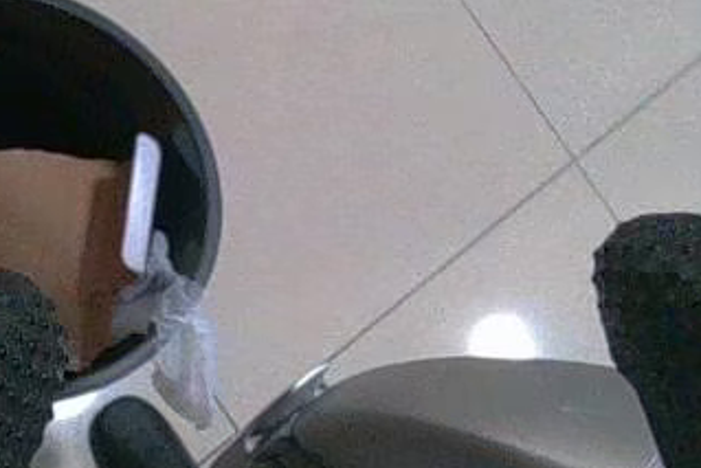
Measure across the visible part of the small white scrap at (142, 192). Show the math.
True size: about 8.2 cm
Endpoints: (134, 270), (149, 135)
Apparent size = sqrt((149 - 134)^2 + (270 - 135)^2) = 136 px
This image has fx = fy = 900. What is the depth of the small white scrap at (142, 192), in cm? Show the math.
Distance = focal length * true size / apparent size = 900 * 8.2 / 136 = 54.3 cm
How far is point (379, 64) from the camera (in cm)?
90.5
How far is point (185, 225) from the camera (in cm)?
52.2
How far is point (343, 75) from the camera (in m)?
0.881
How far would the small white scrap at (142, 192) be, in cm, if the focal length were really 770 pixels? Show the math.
Distance = focal length * true size / apparent size = 770 * 8.2 / 136 = 46.4 cm
